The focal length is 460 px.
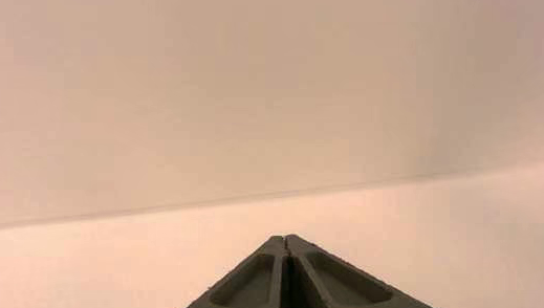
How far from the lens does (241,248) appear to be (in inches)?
24.71

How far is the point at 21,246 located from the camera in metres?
0.587

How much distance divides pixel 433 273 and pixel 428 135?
0.243m

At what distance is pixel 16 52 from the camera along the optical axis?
1.669ft

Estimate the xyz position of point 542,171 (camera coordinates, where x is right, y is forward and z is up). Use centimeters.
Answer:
(51.4, 87.8, -3.3)

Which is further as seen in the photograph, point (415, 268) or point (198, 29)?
point (415, 268)

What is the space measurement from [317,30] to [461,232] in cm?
38.2

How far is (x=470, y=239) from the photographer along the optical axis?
2.278 feet

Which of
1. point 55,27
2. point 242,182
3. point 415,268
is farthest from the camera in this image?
point 242,182

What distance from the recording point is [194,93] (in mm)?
600

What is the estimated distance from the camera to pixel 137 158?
0.623 meters

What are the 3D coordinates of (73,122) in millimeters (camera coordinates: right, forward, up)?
(-252, 569, 41)

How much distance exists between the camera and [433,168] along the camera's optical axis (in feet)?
2.657

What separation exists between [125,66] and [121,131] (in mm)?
90

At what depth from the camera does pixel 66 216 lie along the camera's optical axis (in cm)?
63.9

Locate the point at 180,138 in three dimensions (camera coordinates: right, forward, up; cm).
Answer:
(-12.7, 62.8, 2.1)

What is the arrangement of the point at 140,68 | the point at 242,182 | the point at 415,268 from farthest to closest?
the point at 242,182 > the point at 415,268 > the point at 140,68

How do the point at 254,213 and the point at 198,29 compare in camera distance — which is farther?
the point at 254,213

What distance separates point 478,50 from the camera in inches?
27.71

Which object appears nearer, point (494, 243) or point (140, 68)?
point (140, 68)

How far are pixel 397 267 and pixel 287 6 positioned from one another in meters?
0.379

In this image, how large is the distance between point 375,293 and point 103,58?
0.521m

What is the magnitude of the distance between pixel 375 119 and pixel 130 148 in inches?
14.56
